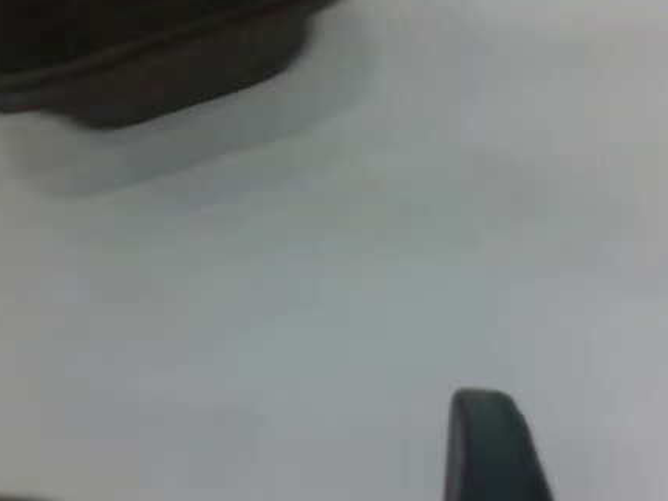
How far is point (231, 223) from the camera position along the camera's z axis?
468mm

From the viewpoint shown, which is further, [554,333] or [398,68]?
[398,68]

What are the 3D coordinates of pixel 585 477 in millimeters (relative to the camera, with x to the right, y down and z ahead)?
(109, 99, 423)

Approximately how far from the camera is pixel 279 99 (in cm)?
49.3

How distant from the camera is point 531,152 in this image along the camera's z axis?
480mm

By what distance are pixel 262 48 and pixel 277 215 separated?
8.3 centimetres

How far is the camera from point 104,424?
0.434 metres

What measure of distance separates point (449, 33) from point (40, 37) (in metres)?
0.218

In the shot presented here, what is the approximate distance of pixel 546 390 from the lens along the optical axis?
43.6 centimetres

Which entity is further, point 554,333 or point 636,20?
point 636,20

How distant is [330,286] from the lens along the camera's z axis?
45.5cm

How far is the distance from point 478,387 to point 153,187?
0.188m

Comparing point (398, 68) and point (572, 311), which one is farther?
point (398, 68)

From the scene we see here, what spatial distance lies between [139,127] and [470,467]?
16.10 inches

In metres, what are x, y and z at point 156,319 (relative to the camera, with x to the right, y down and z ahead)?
(-0.085, 0.033, 0.451)

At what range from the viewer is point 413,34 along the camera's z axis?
1.661ft

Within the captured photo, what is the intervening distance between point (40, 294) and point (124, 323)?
45mm

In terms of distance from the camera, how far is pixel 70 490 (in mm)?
424

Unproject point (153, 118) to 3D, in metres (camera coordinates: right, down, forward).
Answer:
(-0.095, -0.070, 0.488)

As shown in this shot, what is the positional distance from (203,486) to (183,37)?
19.8 cm

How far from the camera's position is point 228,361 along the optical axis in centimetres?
44.3
